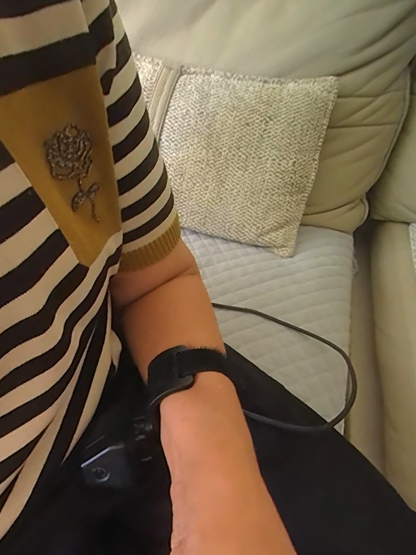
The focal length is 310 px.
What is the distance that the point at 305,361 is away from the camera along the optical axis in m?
0.395

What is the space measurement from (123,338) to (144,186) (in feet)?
0.417

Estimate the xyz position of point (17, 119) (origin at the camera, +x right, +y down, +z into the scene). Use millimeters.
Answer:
(-83, -69, 134)

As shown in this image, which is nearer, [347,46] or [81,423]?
[81,423]

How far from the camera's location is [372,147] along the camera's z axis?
58.8 centimetres

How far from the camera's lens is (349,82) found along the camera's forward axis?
2.021 feet

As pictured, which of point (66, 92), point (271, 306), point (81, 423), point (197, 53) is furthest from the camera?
point (197, 53)

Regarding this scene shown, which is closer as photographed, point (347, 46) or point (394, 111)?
point (347, 46)

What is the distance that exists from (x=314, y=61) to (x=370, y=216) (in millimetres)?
335

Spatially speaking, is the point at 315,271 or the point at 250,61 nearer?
the point at 315,271

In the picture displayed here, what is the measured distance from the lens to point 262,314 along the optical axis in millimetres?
438

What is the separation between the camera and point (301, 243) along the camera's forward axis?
57.2cm

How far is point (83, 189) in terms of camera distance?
0.169 m

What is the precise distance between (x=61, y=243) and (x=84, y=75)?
0.268ft

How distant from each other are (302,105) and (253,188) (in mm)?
152

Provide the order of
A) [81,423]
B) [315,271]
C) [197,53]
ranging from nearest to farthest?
[81,423], [315,271], [197,53]

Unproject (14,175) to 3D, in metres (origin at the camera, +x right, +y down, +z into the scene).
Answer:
(-0.083, -0.044, 0.131)

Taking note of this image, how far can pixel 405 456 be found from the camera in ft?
1.225

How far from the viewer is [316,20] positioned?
0.528 meters

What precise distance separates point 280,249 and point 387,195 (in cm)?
28.3

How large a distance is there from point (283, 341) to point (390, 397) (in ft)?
0.628

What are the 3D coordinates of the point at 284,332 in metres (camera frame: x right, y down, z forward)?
(0.106, 0.075, 0.422)

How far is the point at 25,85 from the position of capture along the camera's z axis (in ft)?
0.436
